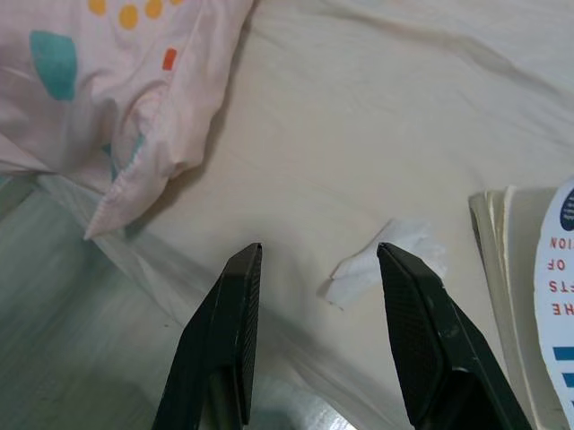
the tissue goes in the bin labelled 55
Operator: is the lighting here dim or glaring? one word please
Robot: dim
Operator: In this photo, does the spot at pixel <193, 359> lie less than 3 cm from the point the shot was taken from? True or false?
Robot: false
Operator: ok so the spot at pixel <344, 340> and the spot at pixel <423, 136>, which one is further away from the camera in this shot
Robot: the spot at pixel <423, 136>
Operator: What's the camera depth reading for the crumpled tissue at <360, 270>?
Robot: roughly 28 cm
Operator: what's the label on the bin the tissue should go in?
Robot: the bin is labelled 55.
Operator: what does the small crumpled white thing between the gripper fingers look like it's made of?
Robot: it looks like thin paper, like a tissue.
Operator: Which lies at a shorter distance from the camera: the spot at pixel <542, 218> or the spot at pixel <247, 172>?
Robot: the spot at pixel <542, 218>
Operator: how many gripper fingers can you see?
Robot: two fingers
